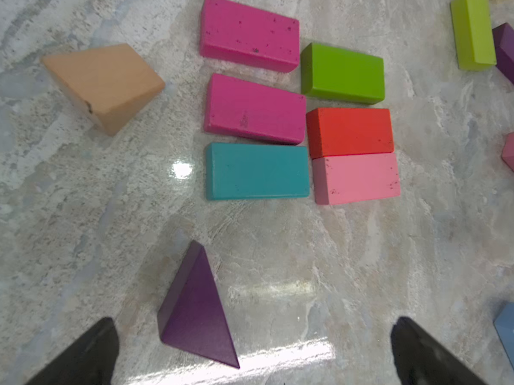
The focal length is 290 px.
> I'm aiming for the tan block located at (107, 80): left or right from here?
Left.
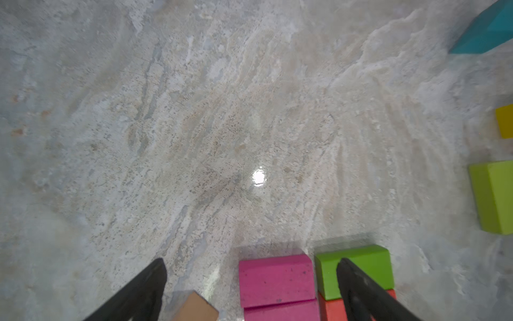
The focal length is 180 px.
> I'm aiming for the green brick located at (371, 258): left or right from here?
Right.
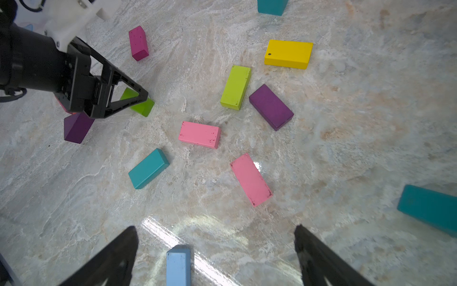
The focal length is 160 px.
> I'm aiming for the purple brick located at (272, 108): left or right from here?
Right.
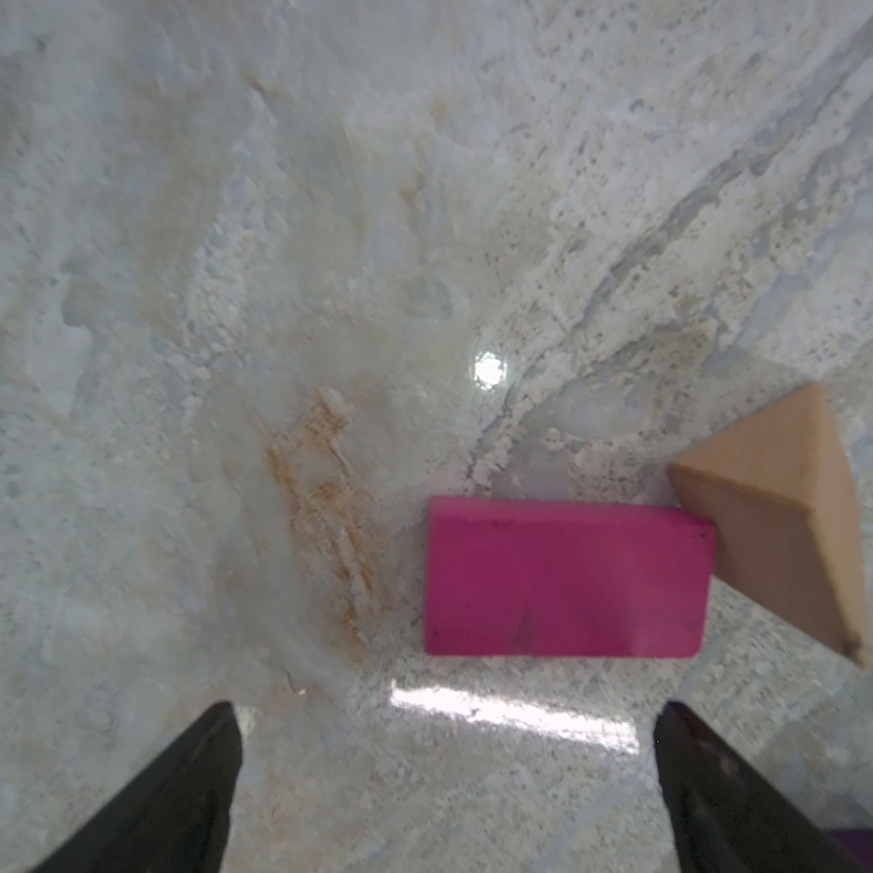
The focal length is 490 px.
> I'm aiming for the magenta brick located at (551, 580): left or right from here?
Right.
